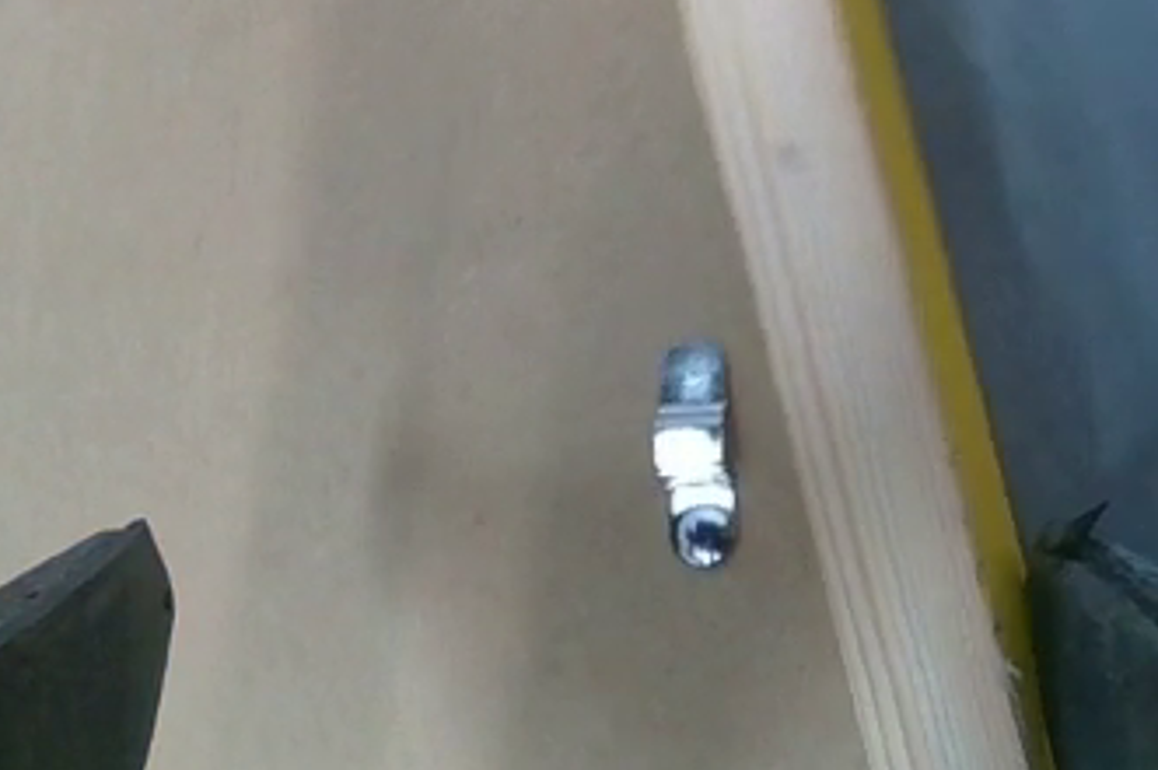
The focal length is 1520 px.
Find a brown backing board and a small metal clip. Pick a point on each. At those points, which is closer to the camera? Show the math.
Brown backing board: at (194, 225), depth ≈ 19.3 cm
Small metal clip: at (701, 404), depth ≈ 16.3 cm
Comparison: 16.3 < 19.3
Answer: small metal clip
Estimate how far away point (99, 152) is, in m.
0.199
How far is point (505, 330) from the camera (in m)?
0.175
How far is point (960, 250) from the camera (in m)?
0.159
